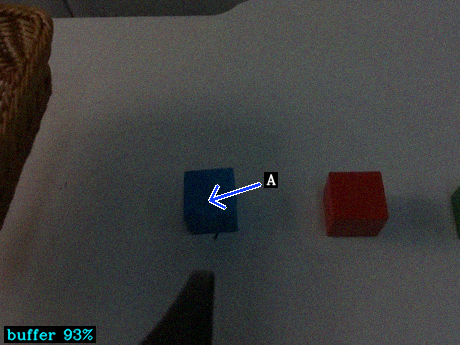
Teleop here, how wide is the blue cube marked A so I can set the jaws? 1.9 inches
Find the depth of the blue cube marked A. 15.9 inches
